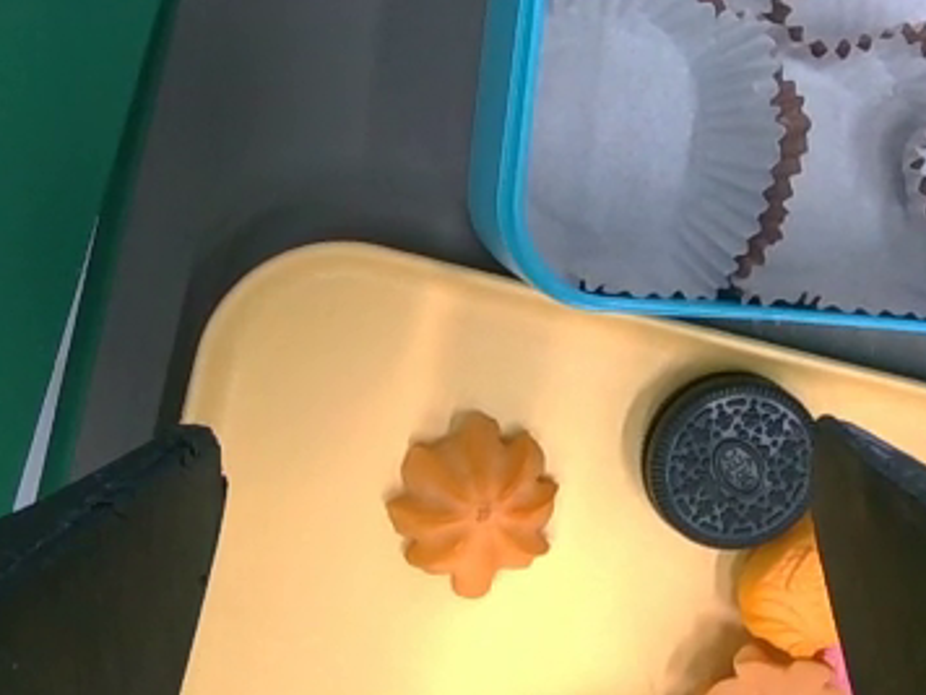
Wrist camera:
Query: Compared to the yellow tray at pixel (323, 446), does the cookies at pixel (472, 503) lie to the left or the right in this wrist-camera image?
A. right B. left
Result: A. right
Query: Would advancing the gripper 90 millimeters along its pointing direction leave the fingertips short of the point level with the yellow tray at pixel (323, 446)?
A. Yes B. No
Result: B. No
